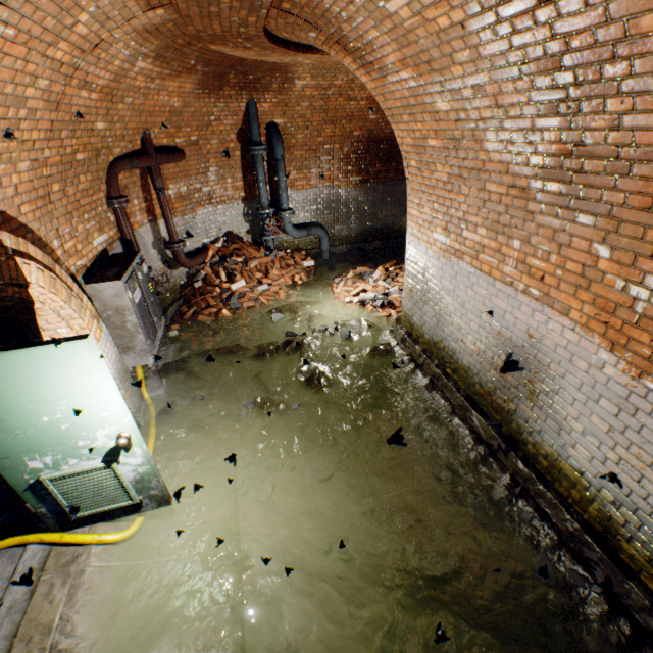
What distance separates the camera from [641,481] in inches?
94.5

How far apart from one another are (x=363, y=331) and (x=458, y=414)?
2.30m

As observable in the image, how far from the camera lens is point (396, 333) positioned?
19.3ft

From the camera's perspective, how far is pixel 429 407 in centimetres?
459

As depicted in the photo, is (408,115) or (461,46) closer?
(461,46)

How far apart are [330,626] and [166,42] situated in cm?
658

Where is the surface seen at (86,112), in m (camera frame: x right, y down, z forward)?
(-2.83, -2.52, 3.85)

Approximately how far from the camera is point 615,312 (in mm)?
2332

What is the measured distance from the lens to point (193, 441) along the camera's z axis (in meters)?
4.50

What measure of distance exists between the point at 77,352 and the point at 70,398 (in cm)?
44

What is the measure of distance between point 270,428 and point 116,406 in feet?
7.17

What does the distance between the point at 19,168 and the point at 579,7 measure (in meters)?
4.24

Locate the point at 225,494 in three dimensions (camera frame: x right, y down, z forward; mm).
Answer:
(-1192, 1990, 3871)

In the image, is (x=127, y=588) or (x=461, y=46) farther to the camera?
(x=127, y=588)

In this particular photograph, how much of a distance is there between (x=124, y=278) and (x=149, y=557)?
3.18 metres

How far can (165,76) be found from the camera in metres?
4.82

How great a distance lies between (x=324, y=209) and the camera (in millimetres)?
9203

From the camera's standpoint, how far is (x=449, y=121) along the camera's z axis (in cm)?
320

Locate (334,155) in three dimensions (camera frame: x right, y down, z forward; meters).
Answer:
(0.20, -4.45, 8.49)

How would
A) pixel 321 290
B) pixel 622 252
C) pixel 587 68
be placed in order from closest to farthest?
pixel 587 68
pixel 622 252
pixel 321 290

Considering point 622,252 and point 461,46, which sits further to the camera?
point 461,46

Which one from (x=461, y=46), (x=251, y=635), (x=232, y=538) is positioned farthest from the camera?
(x=232, y=538)

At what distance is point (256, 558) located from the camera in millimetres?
3396
